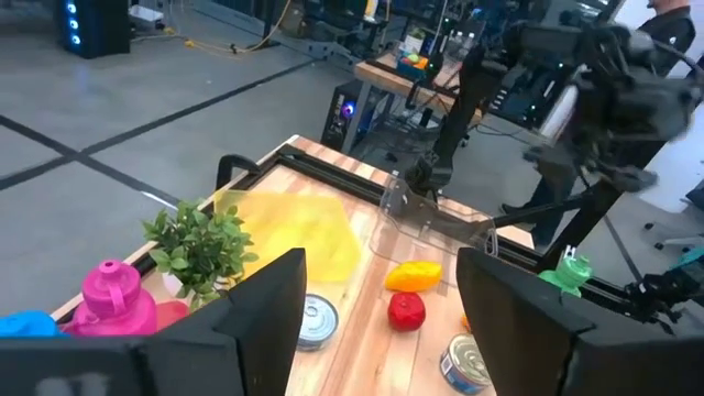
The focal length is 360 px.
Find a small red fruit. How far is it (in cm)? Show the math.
Location: (407, 307)
Edge pixels: (387, 311), (425, 311)
Size in the image = 425 − 387 = 38 px
Actual size ≈ 6.3 cm
Depth = focal length × actual size / size in the image = 360 × 6.3 / 38 = 59.7 cm
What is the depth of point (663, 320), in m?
0.852
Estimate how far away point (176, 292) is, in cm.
51.3
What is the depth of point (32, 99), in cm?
227.3
